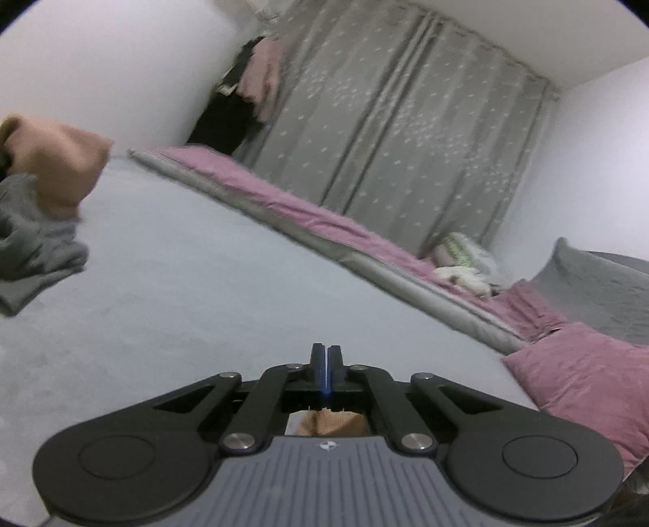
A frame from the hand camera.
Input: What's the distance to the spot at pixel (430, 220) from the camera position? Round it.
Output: 230 centimeters.
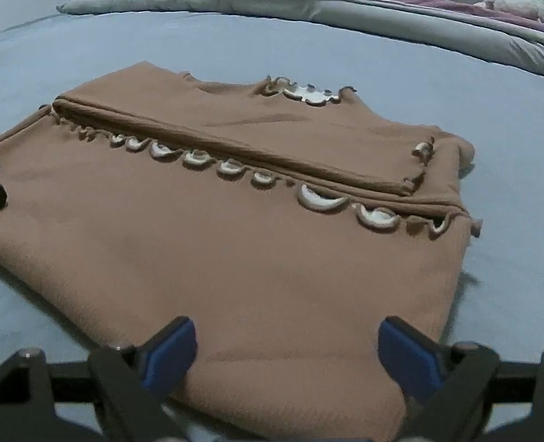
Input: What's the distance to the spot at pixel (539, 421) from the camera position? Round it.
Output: 5 centimeters.
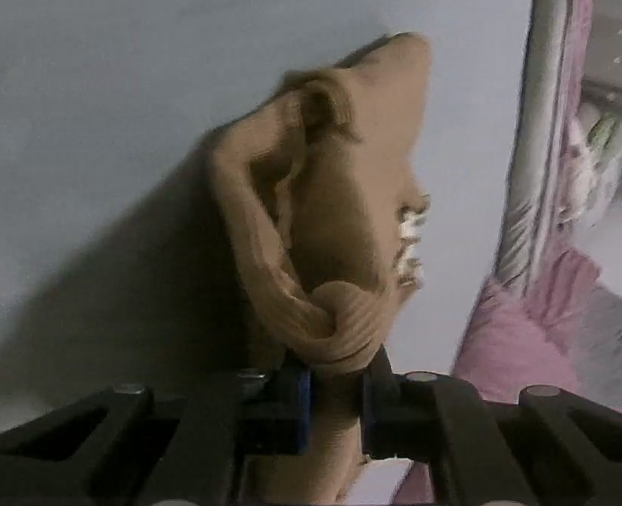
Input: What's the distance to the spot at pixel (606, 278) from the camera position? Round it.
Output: 195 centimeters.
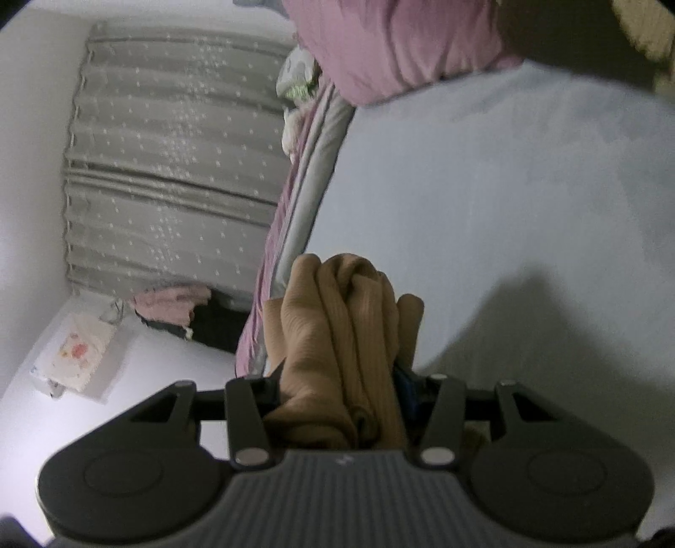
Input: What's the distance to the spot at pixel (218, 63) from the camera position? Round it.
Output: 169 centimeters.
